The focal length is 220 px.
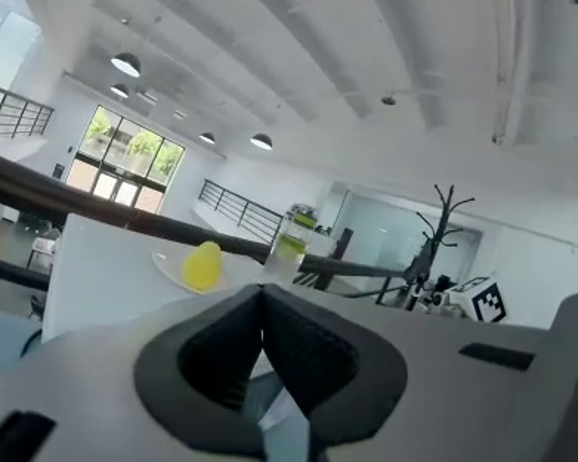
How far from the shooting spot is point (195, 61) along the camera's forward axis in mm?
3661

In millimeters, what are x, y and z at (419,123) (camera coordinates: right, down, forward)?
(2532, -1895, 3642)

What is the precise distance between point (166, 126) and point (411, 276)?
21.325 feet

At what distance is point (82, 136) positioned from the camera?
4267 millimetres

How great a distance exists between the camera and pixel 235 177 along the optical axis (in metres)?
6.18

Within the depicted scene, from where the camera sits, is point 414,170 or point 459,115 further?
point 414,170

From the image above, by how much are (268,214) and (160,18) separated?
4.82 metres

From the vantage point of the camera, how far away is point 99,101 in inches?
162.55

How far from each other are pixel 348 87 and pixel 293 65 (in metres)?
1.10

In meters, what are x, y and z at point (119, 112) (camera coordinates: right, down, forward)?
(-4.840, -3.168, 4.601)

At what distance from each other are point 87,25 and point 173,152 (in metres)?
4.17

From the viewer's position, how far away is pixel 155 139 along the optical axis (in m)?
5.48

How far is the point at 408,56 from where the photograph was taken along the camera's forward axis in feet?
7.05

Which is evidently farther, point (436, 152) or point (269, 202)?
point (269, 202)

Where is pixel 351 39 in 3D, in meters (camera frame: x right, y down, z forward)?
(0.978, -2.602, 2.357)

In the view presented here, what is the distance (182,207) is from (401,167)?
596.9 centimetres

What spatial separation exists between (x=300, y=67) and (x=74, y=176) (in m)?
6.86

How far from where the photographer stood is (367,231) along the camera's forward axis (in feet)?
17.63

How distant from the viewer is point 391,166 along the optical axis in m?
4.13

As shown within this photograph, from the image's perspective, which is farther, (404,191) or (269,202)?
(269,202)

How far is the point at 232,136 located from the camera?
6.15 metres
